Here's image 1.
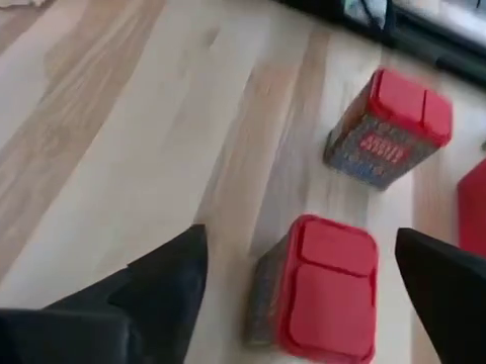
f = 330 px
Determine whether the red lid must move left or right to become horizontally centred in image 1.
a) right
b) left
b)

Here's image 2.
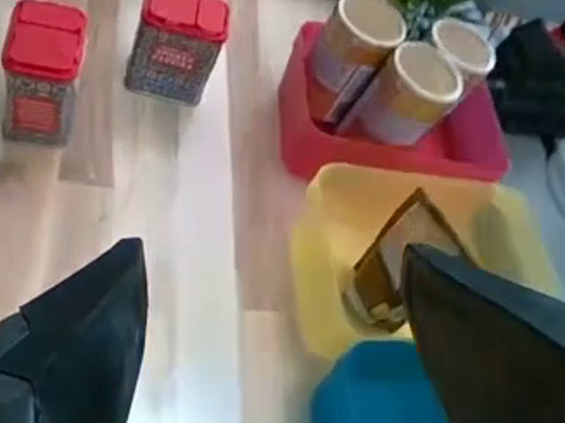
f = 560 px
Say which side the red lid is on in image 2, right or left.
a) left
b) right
a)

